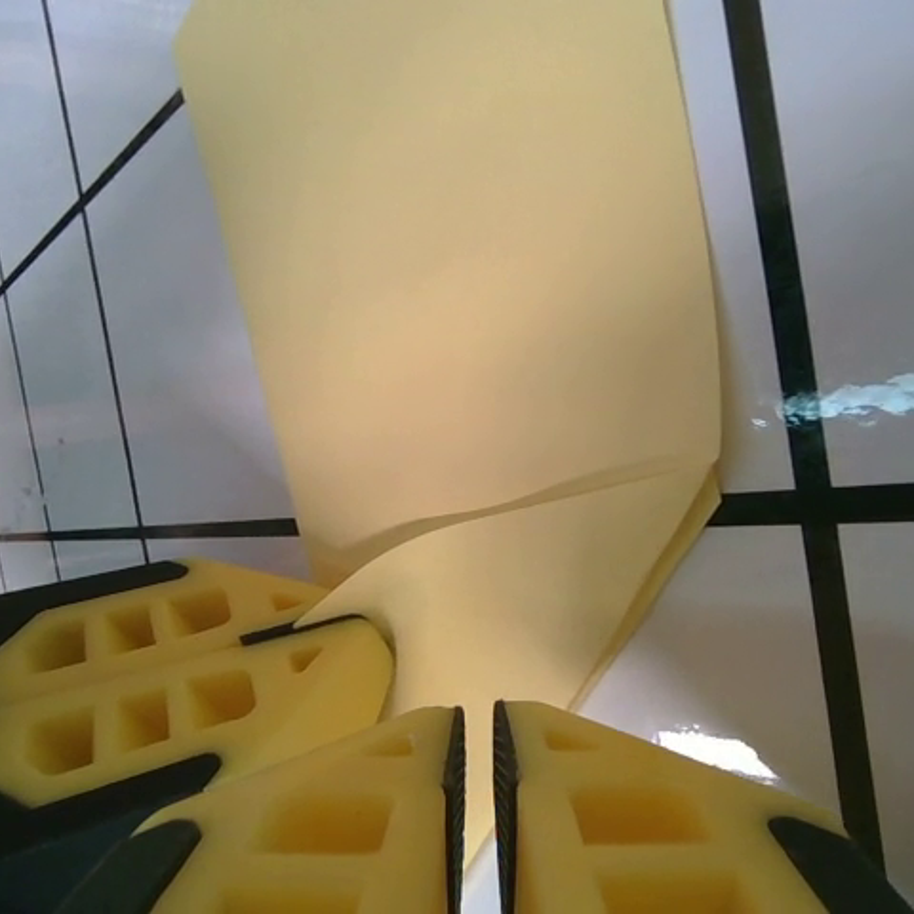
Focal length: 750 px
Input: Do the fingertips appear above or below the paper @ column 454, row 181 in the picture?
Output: below
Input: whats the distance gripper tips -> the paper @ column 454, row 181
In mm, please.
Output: 80
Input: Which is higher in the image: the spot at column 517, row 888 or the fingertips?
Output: the fingertips
